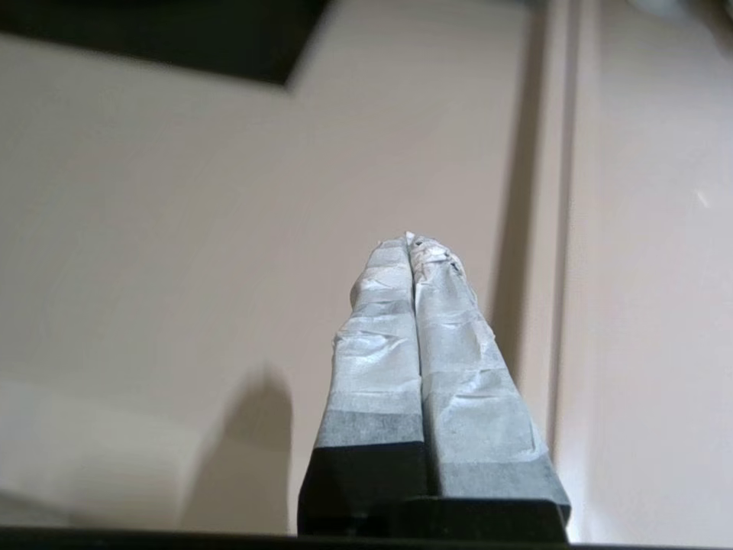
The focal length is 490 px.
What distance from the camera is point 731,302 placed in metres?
0.25

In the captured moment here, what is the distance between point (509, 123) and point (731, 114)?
15.0 cm

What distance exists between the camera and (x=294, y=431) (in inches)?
8.44

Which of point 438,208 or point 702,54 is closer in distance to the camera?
point 438,208

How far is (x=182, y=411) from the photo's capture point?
0.22m

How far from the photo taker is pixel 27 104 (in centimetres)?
31.9

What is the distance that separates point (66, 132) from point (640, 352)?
354 mm

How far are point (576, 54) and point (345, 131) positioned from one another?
176 mm

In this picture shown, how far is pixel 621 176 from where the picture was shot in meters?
0.29

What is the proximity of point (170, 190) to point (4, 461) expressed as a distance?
15.5cm

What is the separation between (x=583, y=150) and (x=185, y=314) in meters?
0.25

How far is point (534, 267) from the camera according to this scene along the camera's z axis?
0.26 meters

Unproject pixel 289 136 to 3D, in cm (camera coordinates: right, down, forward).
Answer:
(-4.8, -8.7, 30.6)

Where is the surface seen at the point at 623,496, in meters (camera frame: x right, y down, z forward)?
(0.107, 0.093, 0.200)

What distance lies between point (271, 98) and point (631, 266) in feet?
0.79

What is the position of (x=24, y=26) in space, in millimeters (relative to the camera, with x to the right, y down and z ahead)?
(-254, -185, 361)

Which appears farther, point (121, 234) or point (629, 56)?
point (629, 56)

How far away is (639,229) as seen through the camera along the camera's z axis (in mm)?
269

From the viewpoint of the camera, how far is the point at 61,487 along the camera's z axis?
0.668 ft

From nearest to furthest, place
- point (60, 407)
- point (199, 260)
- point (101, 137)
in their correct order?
1. point (60, 407)
2. point (199, 260)
3. point (101, 137)

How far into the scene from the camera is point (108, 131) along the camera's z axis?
30.6 centimetres

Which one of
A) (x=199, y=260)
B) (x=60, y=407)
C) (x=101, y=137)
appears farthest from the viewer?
(x=101, y=137)
